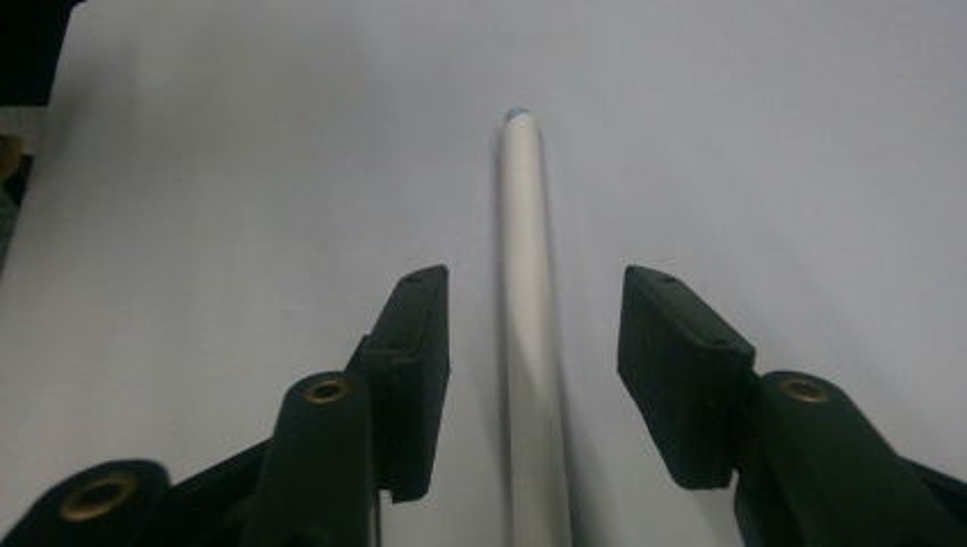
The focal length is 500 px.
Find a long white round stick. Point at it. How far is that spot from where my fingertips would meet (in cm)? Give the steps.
Where the fingertips would meet: pixel (522, 302), depth ≈ 11.2 cm
Long white round stick: pixel (539, 482), depth ≈ 11.4 cm
Forward = object depth - fingertip depth = 11.4 - 11.2 = 0.2 cm
Right of the fingertips ≈ 0.4 cm
Down from the fingertips ≈ 4.2 cm
Straight-line distance = sqrt(forward^2 + right^2 + down^2) = sqrt(0.2^2 + 0.4^2 + 4.2^2) = 4.2 cm
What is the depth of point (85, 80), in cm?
21.5
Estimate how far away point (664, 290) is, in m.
0.083
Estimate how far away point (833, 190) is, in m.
0.158
